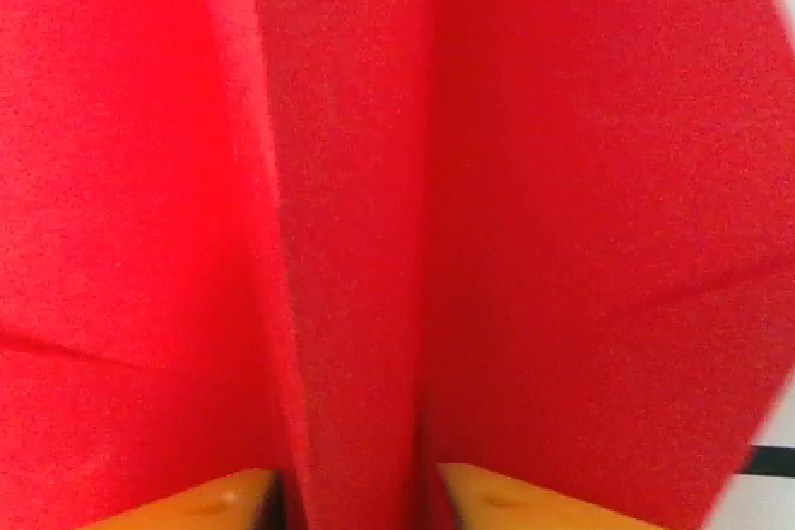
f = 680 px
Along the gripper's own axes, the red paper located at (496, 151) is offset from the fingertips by 1.9 cm to the right, 4.4 cm up and 1.9 cm forward.
